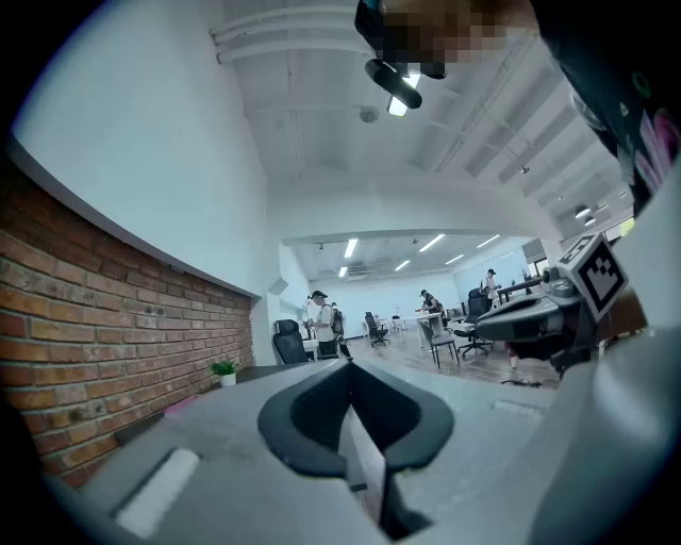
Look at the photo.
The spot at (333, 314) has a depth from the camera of 241 cm.
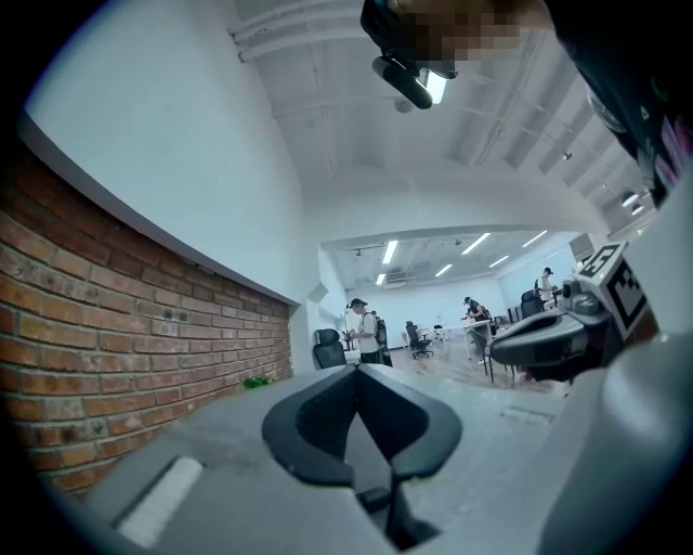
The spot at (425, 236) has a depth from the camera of 197 cm.
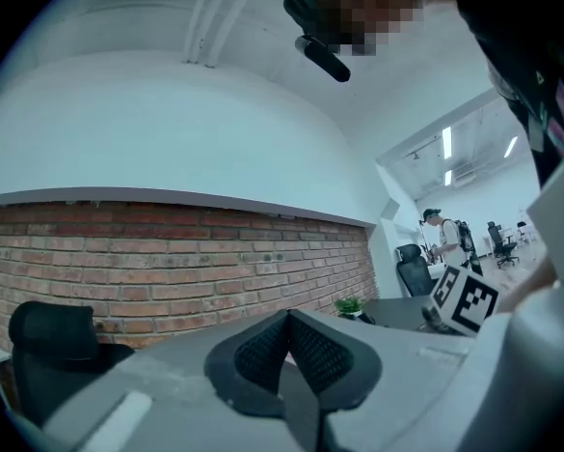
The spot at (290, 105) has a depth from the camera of 120 cm.
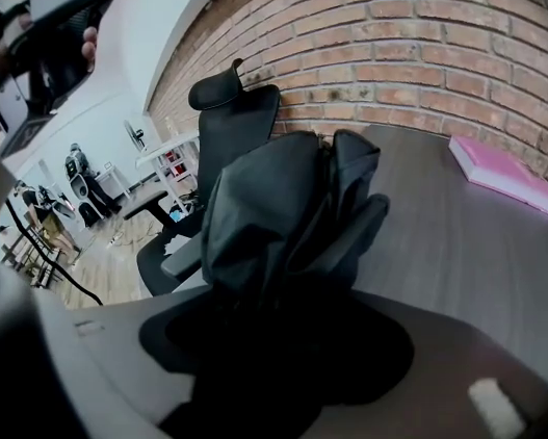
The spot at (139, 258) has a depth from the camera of 57 cm.
